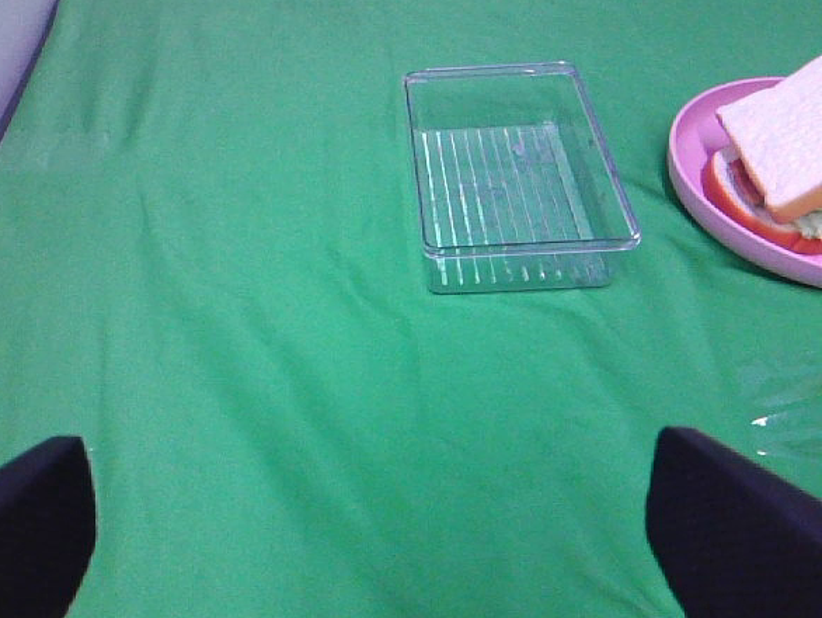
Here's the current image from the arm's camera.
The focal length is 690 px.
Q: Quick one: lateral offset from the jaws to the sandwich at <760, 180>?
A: Right 26.7 cm.
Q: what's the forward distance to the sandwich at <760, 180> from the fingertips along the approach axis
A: ~36.0 cm.
